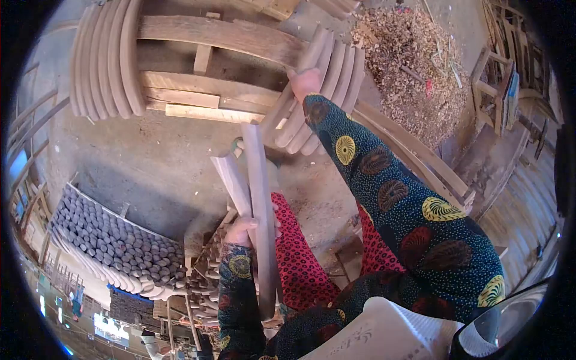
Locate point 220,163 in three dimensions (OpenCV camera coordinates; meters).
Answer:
(-0.110, -0.012, 0.280)

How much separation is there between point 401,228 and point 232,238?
303 mm

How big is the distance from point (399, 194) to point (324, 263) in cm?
205.6

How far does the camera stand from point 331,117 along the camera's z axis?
1.056 ft

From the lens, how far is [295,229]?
626 millimetres

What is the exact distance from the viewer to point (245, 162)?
1.026 ft

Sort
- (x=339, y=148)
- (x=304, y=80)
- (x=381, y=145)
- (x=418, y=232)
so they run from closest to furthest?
(x=418, y=232) → (x=381, y=145) → (x=339, y=148) → (x=304, y=80)

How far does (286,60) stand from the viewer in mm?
505

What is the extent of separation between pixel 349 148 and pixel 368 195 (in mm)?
86

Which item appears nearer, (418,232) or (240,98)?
(418,232)

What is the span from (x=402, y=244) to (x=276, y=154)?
2.302 ft

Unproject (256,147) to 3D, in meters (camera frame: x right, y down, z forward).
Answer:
(-0.056, -0.041, 0.311)

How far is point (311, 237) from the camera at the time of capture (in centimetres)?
138.9

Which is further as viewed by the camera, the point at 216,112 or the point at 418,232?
the point at 216,112

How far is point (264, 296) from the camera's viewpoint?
0.314 meters

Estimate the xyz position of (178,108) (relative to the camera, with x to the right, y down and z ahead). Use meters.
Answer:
(-0.350, -0.197, 0.484)

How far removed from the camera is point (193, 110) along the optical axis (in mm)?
501

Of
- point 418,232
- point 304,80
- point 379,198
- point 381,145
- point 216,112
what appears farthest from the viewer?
point 216,112

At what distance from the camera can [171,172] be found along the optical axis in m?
0.750

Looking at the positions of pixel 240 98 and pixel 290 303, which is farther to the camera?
pixel 240 98

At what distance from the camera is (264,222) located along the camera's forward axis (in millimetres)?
326

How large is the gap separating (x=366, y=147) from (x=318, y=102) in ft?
0.507

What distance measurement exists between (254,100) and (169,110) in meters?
0.281
